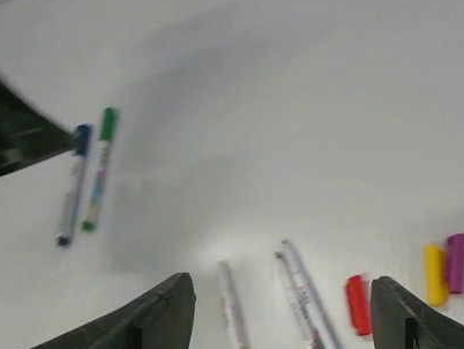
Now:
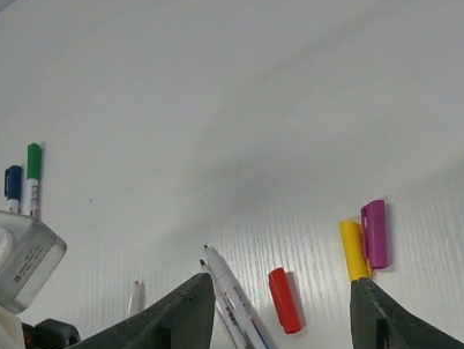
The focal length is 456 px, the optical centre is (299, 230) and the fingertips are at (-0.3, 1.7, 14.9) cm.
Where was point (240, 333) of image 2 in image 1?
[310, 327]
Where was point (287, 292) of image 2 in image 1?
[362, 298]
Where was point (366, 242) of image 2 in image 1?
[447, 268]
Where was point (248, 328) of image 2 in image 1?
[319, 324]
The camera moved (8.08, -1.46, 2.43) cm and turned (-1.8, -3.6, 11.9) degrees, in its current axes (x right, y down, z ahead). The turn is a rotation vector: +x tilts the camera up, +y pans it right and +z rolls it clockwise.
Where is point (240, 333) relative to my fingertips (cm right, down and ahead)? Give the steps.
Same point in image 1: (310, 327)
Lens distortion: small
Corrected for the turn = (310, 327) rotated by (1.8, 3.6, -11.9) degrees = (357, 305)
Shift in x = 357 - 240 = 117 px
Pixels from centre = 357 - 299 = 58 px
Depth = (focal length * move right - pixels from centre * move ahead) / shift = (456 * 8.08 - 58 * 2.43) / 117 = (3684.48 - 140.94) / 117 = 3543.54 / 117 = 30.3 cm
Right of the camera = (x - centre x) * depth / focal length = (240 - 299) * 30.3 / 456 = -3.9 cm
Down from the camera = (y - centre y) * depth / focal length = (333 - 230) * 30.3 / 456 = 6.8 cm
From the fingertips = (right, down, depth) - fingertips = (-3.9, 6.8, 30.3) - (-0.3, 1.7, 14.9) = (-3.6, 5.1, 15.4) cm
Between the fingers? no
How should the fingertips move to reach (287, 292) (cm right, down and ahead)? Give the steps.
Same point in image 1: (362, 298)
Lens distortion: small
Corrected for the turn = (362, 298) rotated by (1.8, 3.6, -11.9) degrees = (402, 267)
Shift in x = 402 - 287 = 115 px
Pixels from centre = 402 - 299 = 103 px
Depth = (focal length * move right - pixels from centre * move ahead) / shift = (456 * 8.08 - 103 * 2.43) / 115 = (3684.48 - 250.29) / 115 = 3434.19 / 115 = 29.9 cm
Right of the camera = (x - centre x) * depth / focal length = (287 - 299) * 29.9 / 456 = -0.8 cm
Down from the camera = (y - centre y) * depth / focal length = (292 - 230) * 29.9 / 456 = 4.1 cm
From the fingertips = (right, down, depth) - fingertips = (-0.8, 4.1, 29.9) - (-0.3, 1.7, 14.9) = (-0.5, 2.4, 15.0) cm
Between the fingers? no
